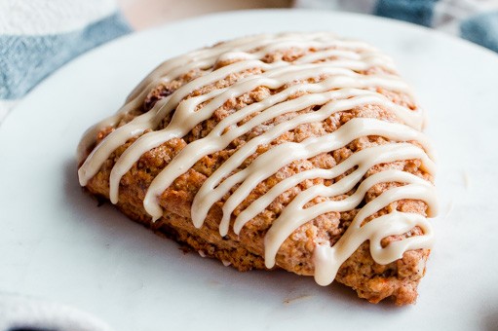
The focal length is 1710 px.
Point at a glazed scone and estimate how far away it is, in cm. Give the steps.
Position in the image: (277, 162)
Edge pixels: (98, 124), (435, 197)
Size in the image = √((435 − 98)² + (197 − 124)²) = 345 px
True size ≈ 9.8 cm
Depth = focal length × true size ÷ size in the image = 1710 × 9.8 ÷ 345 = 48.6 cm
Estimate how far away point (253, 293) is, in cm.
48.2
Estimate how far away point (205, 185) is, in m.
0.480
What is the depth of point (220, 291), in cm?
48.3
